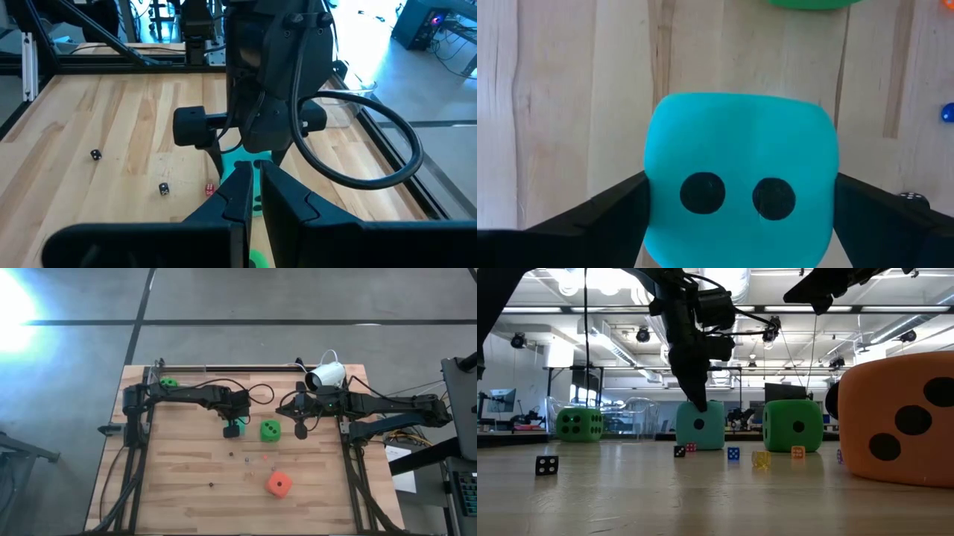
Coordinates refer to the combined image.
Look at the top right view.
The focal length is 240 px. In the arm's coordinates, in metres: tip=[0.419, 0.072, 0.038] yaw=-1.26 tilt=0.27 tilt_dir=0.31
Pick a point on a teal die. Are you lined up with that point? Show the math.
Teal die: at (742, 179)
Going straight down, the gripper lands at: (739, 178)
Offset right in the picture ~ 0.000 m
Offset up in the picture ~ 0.005 m
Picture right, in the arm's axes = (cos(yaw), sin(yaw)) = (cos(-1.26), sin(-1.26)) = (0.306, -0.952)
Picture up, in the arm's axes = (-sin(yaw), cos(yaw)) = (0.952, 0.306)
Move = offset right * picture right + offset up * picture up = 0.000 * (0.306, -0.952) + 0.005 * (0.952, 0.306) = (0.005, 0.002) m
Target = tip + move = (0.419, 0.072) + (0.005, 0.002) = (0.424, 0.074) m
Distance to move = sqrt(0.005**2 + 0.002**2) = 0.005 m
Lined up (within 0.02 m)? 0.005 < 0.02, so yes
